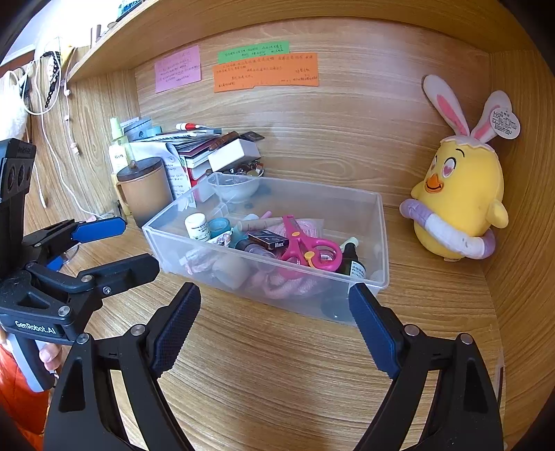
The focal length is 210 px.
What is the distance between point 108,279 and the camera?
0.09m

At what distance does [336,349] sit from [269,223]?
0.20m

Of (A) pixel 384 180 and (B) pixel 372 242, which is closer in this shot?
(B) pixel 372 242

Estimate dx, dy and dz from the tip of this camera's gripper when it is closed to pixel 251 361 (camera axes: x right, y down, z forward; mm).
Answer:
(-21, 83, 40)

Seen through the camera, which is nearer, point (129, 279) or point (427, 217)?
point (129, 279)

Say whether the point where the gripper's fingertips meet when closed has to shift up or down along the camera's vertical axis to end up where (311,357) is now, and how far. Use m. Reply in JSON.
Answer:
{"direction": "down", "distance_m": 0.079}

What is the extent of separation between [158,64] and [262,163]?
36.9 cm

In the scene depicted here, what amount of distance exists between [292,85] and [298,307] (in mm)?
343

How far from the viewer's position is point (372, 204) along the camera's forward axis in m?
0.27

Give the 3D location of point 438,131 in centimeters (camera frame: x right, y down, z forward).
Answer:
(27.7, -16.6, 25.1)

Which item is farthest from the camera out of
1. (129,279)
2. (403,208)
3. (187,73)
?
(187,73)

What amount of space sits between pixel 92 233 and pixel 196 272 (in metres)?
0.13

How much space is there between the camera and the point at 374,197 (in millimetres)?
258

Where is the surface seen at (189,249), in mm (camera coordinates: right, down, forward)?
(-85, 19, 205)

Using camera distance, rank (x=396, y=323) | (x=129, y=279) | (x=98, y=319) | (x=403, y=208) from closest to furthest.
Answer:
(x=396, y=323) < (x=129, y=279) < (x=98, y=319) < (x=403, y=208)

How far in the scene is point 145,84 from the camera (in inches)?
14.94

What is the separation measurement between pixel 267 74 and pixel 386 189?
0.984ft

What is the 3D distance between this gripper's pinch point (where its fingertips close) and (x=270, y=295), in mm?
81

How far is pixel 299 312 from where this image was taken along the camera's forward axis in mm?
207

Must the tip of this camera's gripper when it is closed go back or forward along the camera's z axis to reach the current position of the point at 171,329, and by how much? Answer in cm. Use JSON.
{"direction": "back", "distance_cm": 5.8}

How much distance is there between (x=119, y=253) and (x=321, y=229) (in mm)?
330

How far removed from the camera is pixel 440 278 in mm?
220

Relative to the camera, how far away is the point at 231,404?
134 mm

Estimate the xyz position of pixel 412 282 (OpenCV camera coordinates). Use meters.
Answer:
(0.175, 0.066, 0.223)

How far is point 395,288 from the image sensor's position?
221 mm

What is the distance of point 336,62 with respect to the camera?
10.13 inches
